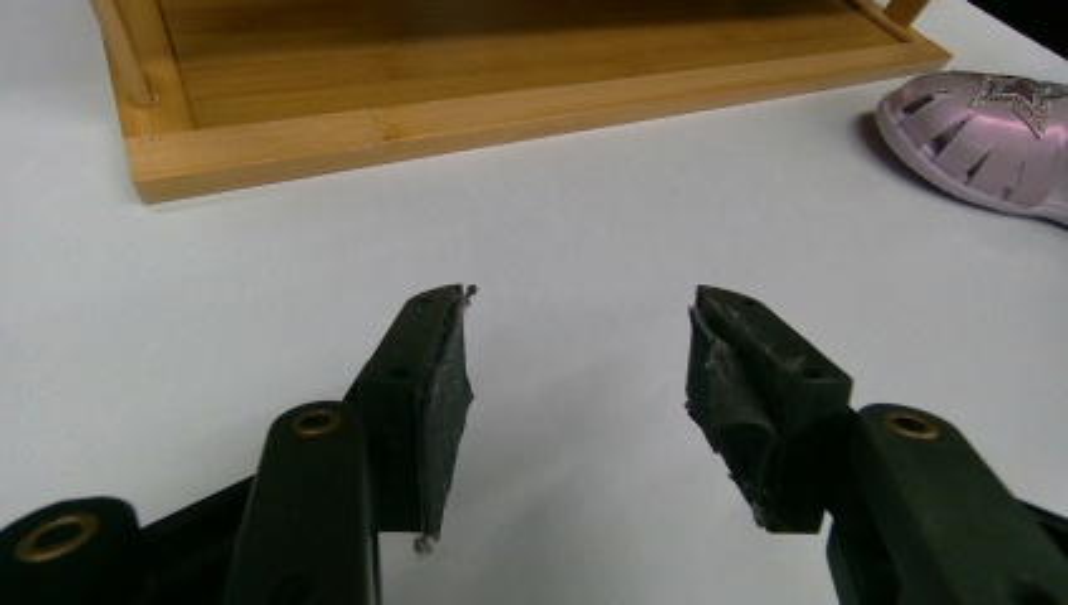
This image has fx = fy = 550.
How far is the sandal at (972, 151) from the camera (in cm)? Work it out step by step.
Actual span ≈ 6.2 cm
Edge pixels: (967, 203), (980, 73)
Span in pixels = sqrt((980 - 967)^2 + (203 - 73)^2) = 131 px
Distance = focal length * actual span / span in pixels = 550 * 6.2 / 131 = 26.0 cm
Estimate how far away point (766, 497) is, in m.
0.079
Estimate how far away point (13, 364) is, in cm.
13.3
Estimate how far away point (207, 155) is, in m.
0.174
